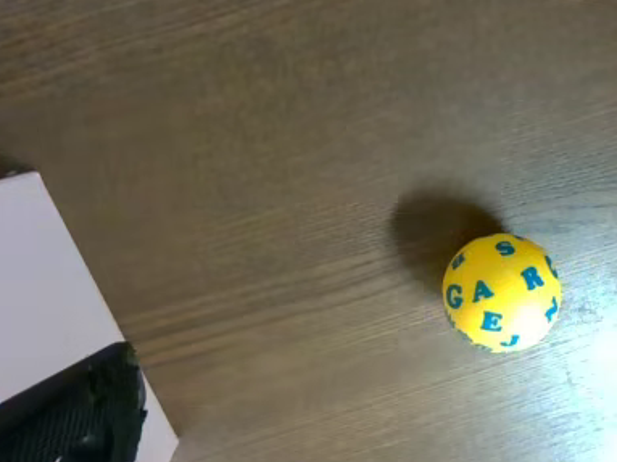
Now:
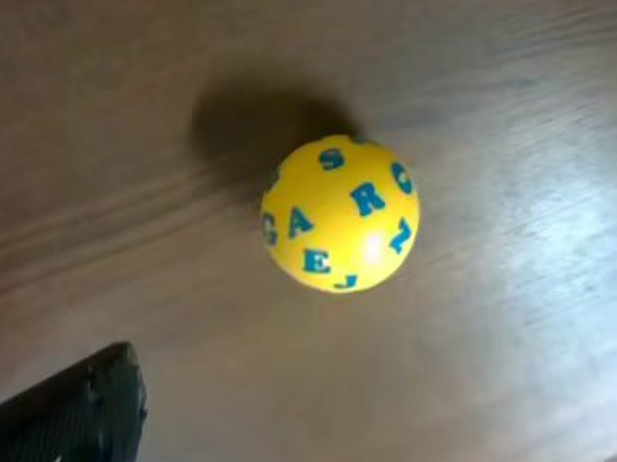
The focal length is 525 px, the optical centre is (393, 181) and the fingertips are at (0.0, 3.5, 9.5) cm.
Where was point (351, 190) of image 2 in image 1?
[521, 271]
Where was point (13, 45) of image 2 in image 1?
[289, 156]
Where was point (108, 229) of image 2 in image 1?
[319, 290]
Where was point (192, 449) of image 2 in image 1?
out of view
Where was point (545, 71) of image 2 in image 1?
out of view
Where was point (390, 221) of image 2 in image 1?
[546, 296]
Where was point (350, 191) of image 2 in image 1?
[521, 271]
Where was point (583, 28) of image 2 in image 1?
out of view
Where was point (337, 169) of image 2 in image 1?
[510, 255]
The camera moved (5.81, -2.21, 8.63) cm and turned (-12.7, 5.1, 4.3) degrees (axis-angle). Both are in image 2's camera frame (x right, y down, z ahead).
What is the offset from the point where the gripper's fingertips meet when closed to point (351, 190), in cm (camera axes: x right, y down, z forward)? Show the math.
Same point in image 1: (521, 271)
Lens distortion: small
With the camera's turn undone = (521, 271) rotated by (12.7, -5.1, -4.3) degrees = (473, 145)
Shift in x = 473 − 351 = 122 px
Pixels from centre = 473 − 393 = 80 px
Depth = (focal length × move right − pixels from centre × move ahead) ÷ shift = (525 × 5.81 − 80 × 8.63) ÷ 122 = (3050.25 − 690.4) ÷ 122 = 2359.85 ÷ 122 = 19.3 cm
Right of the camera = (x − centre x) × depth ÷ focal length = (351 − 393) × 19.3 ÷ 525 = -1.5 cm
Down from the camera = (y − centre y) × depth ÷ focal length = (190 − 181) × 19.3 ÷ 525 = 0.3 cm
Offset = (right, down, depth) − fingertips = (-1.5, 0.3, 19.3) − (0.0, 3.5, 9.5) = (-1.5, -3.2, 9.8) cm
If I closed now, would that point be between the fingertips? no
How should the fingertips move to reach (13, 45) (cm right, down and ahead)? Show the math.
Same point in image 1: (289, 156)
Lens distortion: small
With the camera's turn undone = (289, 156) rotated by (12.7, -5.1, -4.3) degrees = (228, 45)
Shift in x = 228 − 13 = 215 px
Pixels from centre = 228 − 393 = -165 px
Depth = (focal length × move right − pixels from centre × move ahead) ÷ shift = (525 × 5.81 − (-165) × 8.63) ÷ 215 = (3050.25 − (-1423.95)) ÷ 215 = 4474.2 ÷ 215 = 20.8 cm
Right of the camera ≈ -15.3 cm
Down from the camera ≈ -5.5 cm
Offset = (right, down, depth) − fingertips = (-15.3, -5.5, 20.8) − (0.0, 3.5, 9.5) = (-15.3, -9.0, 11.3) cm
If I closed now, would that point be between the fingertips? no
